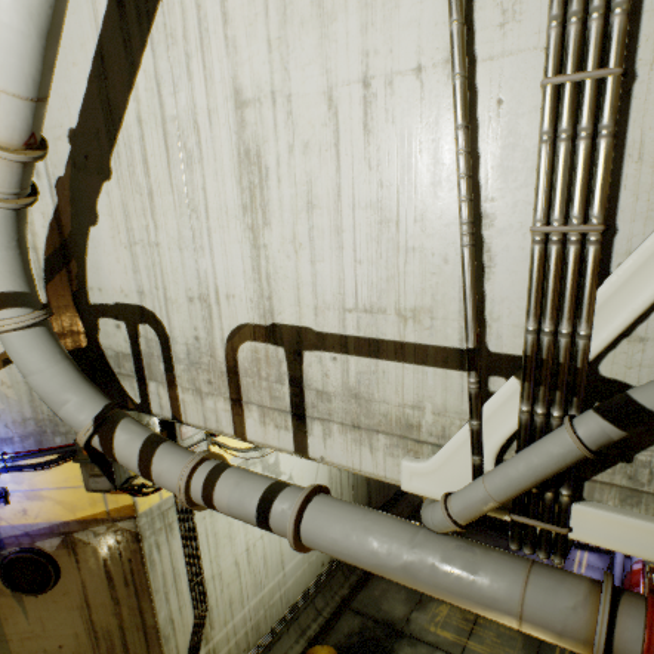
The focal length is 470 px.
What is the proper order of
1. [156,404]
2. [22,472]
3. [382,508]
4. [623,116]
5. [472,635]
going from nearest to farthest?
1. [623,116]
2. [156,404]
3. [22,472]
4. [472,635]
5. [382,508]

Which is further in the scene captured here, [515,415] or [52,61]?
[52,61]

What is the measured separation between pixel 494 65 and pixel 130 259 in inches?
169

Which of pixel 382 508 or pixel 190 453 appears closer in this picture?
pixel 190 453

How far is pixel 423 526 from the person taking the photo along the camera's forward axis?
385cm

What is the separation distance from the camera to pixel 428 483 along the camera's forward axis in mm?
3907

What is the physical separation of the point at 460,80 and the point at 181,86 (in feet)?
9.05

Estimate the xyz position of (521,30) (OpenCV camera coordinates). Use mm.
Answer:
(1214, -1818, 2951)

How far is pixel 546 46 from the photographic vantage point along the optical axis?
2.78 meters

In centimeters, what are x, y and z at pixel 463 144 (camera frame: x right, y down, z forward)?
(92, -120, 315)

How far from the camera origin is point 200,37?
4.41m

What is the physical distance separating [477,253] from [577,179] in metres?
0.81

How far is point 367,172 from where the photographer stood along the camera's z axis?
3.75 meters

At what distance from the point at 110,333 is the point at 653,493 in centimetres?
603

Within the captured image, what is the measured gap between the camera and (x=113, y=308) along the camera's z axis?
610 cm

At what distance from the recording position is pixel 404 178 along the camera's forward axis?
141 inches

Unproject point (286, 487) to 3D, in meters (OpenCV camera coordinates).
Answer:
(-0.38, 1.58, 4.57)

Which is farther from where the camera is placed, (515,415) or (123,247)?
(123,247)

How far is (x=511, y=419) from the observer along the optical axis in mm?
3374

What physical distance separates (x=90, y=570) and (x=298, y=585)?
509 centimetres

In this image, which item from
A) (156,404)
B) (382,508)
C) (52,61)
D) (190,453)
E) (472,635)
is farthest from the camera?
(382,508)

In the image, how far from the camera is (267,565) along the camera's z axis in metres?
9.86

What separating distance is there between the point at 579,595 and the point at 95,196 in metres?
6.13
